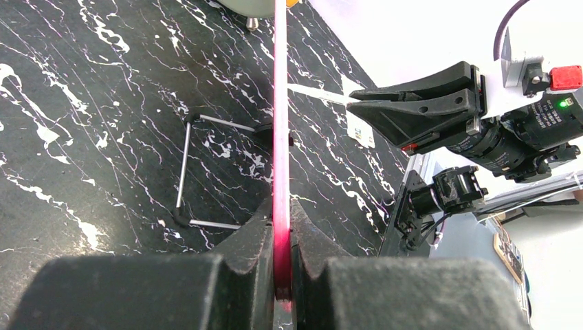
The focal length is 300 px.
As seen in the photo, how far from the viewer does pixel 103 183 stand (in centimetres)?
30.9

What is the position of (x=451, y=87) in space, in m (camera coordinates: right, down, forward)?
(0.170, -0.083, 0.304)

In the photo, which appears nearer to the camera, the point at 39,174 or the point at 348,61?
the point at 39,174

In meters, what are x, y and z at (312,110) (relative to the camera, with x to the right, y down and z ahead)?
(0.052, -0.112, 0.581)

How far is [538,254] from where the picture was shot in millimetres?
1153

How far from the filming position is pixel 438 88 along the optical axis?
1.015 feet

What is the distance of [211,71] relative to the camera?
0.461m

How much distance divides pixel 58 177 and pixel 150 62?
19.4cm

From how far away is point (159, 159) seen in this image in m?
0.356

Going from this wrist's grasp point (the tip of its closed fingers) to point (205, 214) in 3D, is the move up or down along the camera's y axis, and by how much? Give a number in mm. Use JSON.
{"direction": "down", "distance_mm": 39}

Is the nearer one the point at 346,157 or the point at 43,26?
the point at 43,26

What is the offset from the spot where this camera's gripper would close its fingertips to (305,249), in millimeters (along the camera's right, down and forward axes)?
(8, 4, -70)

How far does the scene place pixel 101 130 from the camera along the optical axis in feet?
1.075

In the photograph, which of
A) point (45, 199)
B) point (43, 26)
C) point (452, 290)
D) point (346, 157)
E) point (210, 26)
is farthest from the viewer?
point (346, 157)

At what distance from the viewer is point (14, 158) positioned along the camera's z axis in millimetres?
272

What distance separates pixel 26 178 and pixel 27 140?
3.9 cm

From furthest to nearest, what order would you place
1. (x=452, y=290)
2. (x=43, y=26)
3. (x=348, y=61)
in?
(x=348, y=61) > (x=43, y=26) > (x=452, y=290)

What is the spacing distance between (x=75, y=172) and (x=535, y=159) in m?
0.517

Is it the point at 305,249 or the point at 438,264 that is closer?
the point at 438,264

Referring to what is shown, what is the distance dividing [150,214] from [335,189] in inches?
12.44

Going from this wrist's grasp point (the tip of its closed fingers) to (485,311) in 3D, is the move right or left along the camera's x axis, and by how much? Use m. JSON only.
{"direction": "right", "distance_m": 0.022}

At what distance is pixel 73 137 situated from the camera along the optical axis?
1.010 ft

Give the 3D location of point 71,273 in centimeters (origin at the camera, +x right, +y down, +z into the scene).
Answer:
(-2.3, 1.1, 3.2)

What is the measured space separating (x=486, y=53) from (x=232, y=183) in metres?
0.659

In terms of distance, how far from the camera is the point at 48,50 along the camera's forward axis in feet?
1.069

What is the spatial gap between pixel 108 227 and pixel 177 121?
15.7 cm

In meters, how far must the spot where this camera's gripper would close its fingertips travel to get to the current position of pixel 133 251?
0.226
